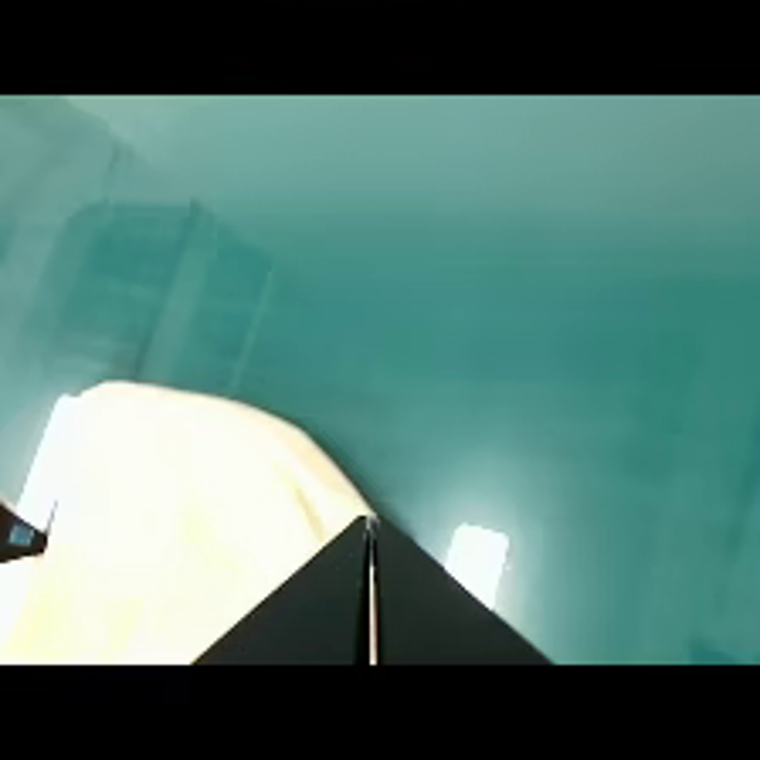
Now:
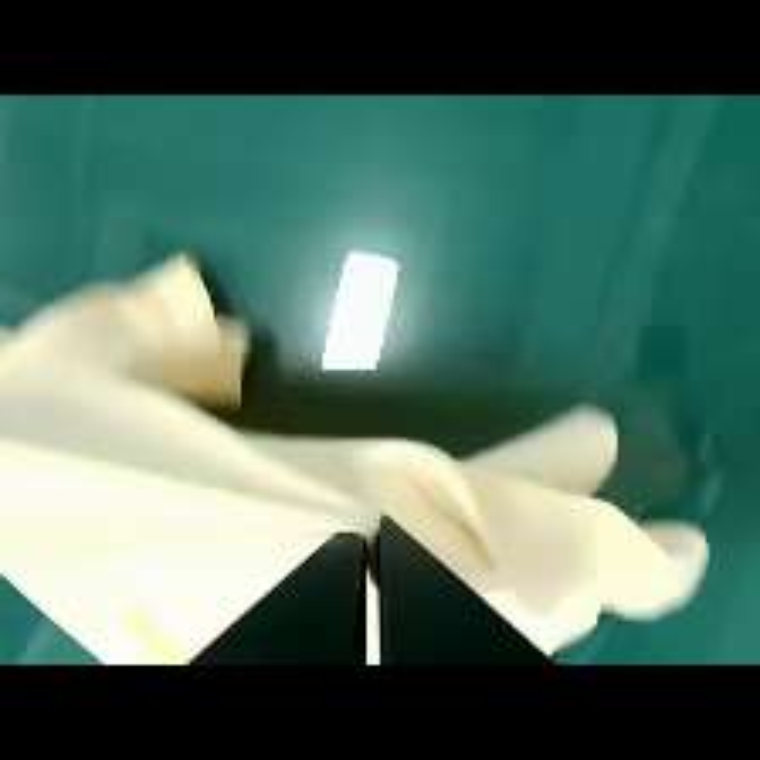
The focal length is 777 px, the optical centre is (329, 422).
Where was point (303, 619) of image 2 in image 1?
on the gripper
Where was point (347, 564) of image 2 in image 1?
on the gripper
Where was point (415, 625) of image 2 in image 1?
on the gripper
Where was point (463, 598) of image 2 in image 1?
on the gripper
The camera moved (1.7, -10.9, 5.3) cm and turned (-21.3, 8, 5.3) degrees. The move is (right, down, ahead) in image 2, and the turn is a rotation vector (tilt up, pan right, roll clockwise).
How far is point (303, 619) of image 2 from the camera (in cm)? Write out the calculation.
Match in image 1: it moves with the camera, so can't triangulate
Depth by eye: about 11.7 cm
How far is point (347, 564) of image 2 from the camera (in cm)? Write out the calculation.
Match in image 1: it moves with the camera, so can't triangulate
Depth by eye: about 14.0 cm
